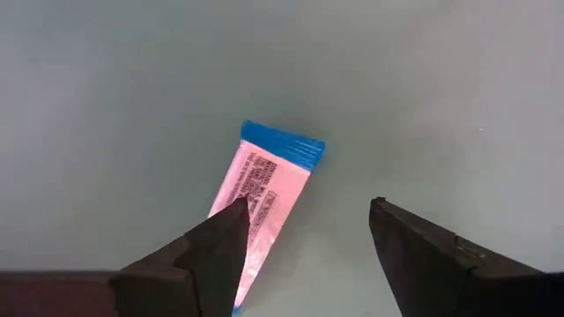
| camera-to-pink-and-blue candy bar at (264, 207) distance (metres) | 0.105 |
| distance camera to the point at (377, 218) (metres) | 0.098 |
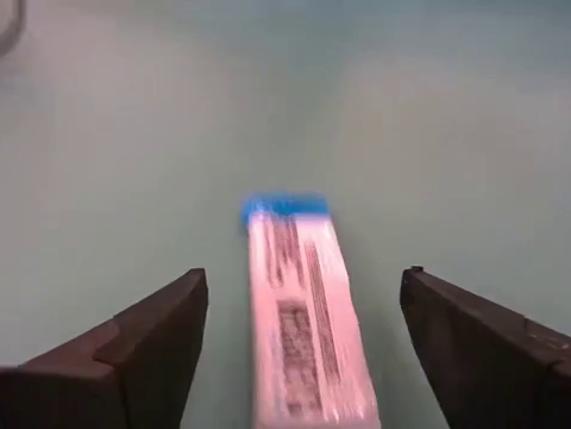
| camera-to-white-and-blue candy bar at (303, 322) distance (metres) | 0.112 |
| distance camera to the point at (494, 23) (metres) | 0.358 |
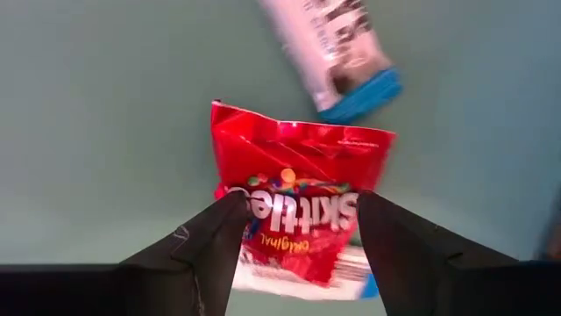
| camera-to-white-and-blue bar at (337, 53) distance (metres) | 0.110 |
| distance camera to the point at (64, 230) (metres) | 0.123 |
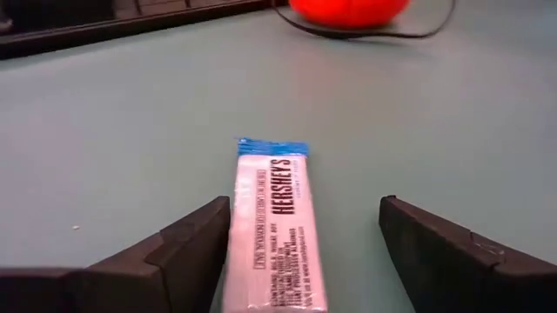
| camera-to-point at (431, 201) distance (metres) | 0.118 |
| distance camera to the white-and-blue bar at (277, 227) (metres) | 0.096 |
